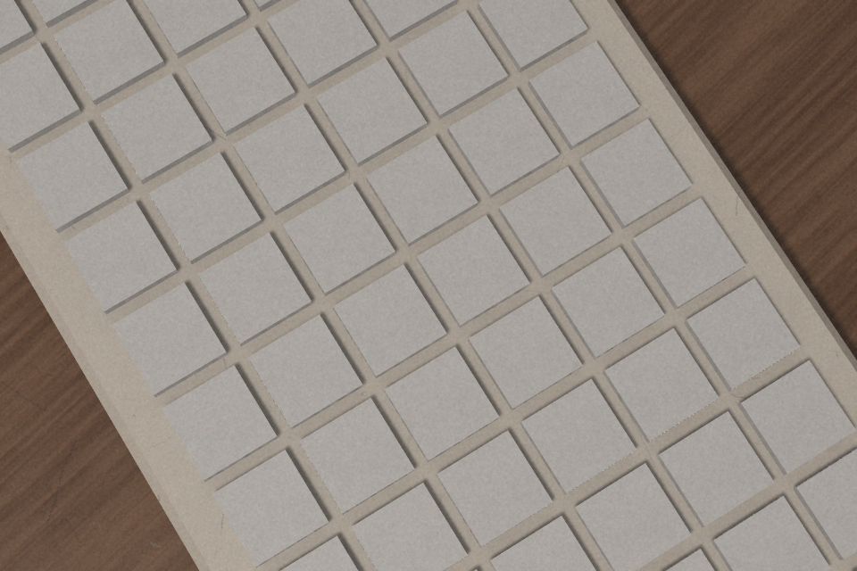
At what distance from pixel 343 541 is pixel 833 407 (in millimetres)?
97

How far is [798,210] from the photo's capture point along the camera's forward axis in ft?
1.168

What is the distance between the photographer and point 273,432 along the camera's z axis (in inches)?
12.84

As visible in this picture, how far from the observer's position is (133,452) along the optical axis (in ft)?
1.080

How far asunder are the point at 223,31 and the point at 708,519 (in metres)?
0.135

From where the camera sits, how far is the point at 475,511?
32.4 cm

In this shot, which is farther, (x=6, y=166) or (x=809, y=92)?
(x=809, y=92)

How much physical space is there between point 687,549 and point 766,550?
15 millimetres

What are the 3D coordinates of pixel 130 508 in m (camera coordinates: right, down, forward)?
(-0.059, 0.044, 0.339)

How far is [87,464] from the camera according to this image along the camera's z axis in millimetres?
341

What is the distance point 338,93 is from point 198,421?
0.070 metres

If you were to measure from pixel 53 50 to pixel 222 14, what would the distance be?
0.035m

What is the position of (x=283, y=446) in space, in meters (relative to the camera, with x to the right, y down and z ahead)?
(-0.028, 0.031, 0.329)

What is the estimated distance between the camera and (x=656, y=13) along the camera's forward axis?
0.364 m

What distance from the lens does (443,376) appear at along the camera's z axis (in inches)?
12.97

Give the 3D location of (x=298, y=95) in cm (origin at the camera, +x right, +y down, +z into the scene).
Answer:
(-2.6, -3.8, 34.3)

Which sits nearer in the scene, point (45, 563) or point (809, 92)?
point (45, 563)

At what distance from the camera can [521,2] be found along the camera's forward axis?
13.61 inches

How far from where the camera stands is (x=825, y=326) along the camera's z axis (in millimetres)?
337

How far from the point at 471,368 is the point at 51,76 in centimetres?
10.1

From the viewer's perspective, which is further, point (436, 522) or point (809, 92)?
point (809, 92)
